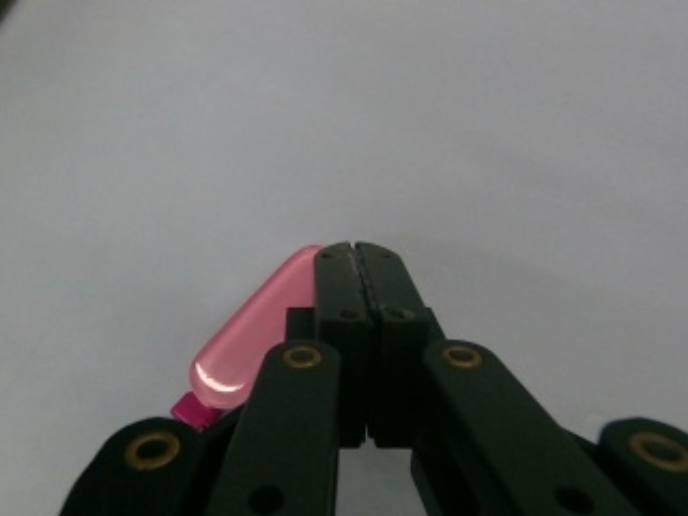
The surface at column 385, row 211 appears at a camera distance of 11.8 cm.
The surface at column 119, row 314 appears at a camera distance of 11.6 cm.
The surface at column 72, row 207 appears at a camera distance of 12.4 cm.
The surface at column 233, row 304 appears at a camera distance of 11.5 cm.
